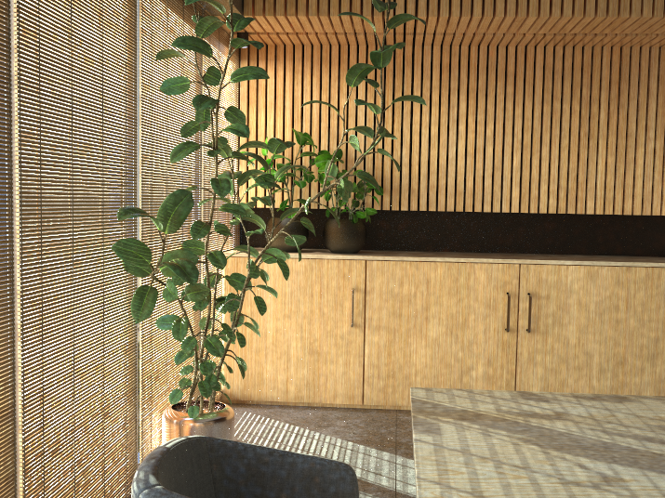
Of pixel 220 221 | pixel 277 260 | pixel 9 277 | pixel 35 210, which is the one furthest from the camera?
pixel 220 221

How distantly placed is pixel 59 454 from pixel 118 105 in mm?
1750

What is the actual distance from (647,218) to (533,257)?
1250 mm

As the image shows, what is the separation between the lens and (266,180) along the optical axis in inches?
206

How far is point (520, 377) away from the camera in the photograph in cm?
666

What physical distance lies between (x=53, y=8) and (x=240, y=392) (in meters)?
4.09

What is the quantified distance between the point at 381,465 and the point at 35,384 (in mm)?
2662

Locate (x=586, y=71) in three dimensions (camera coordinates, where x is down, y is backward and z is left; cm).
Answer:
(-152, -707, -217)

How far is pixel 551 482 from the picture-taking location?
7.58ft

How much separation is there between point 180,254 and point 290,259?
2.59 metres

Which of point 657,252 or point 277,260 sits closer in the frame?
point 277,260

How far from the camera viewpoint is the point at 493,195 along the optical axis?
721 cm

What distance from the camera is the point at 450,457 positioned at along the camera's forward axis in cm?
252

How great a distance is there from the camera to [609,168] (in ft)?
23.3

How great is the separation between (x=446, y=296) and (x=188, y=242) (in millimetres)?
2246

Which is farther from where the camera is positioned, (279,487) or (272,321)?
(272,321)

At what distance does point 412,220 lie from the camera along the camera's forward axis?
7.46 meters

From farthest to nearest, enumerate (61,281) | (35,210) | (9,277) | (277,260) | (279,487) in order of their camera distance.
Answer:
1. (277,260)
2. (61,281)
3. (35,210)
4. (9,277)
5. (279,487)

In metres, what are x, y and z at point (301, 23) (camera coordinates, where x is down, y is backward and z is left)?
(-1.73, -6.37, 0.23)

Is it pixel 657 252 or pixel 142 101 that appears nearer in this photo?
pixel 142 101

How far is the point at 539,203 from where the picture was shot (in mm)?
7176

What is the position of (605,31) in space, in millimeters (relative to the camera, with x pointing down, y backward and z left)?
(-1686, -6421, -2108)

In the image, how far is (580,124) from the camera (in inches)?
280
